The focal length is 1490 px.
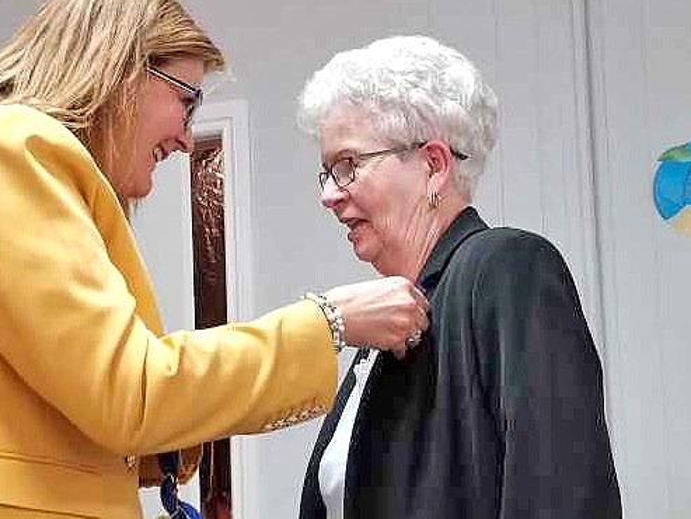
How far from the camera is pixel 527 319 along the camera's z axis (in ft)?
4.72

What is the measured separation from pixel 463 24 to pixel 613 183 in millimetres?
341

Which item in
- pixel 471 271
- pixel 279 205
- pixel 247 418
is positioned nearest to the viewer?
pixel 247 418

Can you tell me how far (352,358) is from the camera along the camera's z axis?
1.79m

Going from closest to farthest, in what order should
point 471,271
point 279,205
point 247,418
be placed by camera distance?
point 247,418 < point 471,271 < point 279,205

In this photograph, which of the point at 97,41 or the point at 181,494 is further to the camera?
the point at 181,494

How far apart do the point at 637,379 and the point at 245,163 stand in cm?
63

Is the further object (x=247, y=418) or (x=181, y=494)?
(x=181, y=494)

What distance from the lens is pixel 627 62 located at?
86.0 inches

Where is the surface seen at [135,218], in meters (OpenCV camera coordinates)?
(-0.24, -0.05, 1.68)

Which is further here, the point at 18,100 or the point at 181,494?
the point at 181,494

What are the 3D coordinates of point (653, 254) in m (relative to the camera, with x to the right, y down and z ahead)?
(0.43, -0.01, 2.05)

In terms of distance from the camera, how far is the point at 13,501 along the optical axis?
1.22 meters

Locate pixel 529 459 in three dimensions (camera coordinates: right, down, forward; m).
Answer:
(0.17, 0.19, 1.39)

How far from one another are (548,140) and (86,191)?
3.34ft

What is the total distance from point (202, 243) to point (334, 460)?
0.31m

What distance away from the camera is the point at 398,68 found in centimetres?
165

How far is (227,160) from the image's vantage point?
5.94ft

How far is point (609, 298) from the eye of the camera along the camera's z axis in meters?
2.06

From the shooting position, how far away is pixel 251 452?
6.18 ft

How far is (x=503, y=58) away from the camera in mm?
2226

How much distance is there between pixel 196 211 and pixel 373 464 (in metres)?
0.42

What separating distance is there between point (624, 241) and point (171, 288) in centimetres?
66
